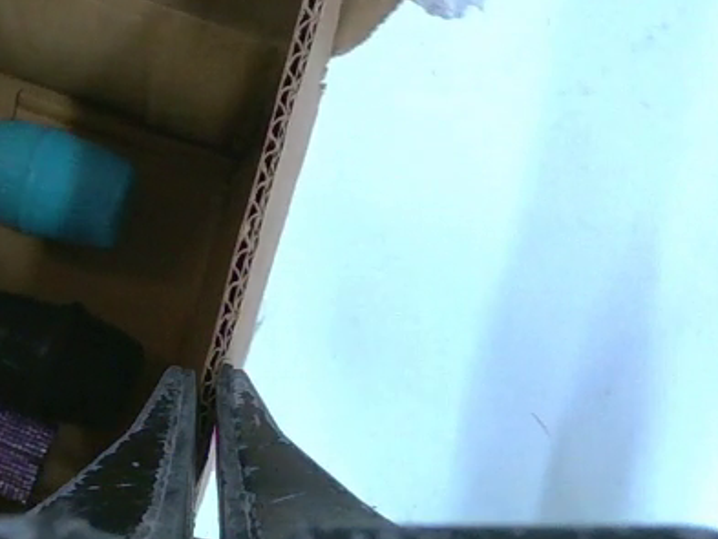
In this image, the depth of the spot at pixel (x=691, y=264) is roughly 42.0 cm.
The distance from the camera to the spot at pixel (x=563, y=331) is 40.2 cm.
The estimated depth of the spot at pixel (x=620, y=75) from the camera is 41.4 cm.
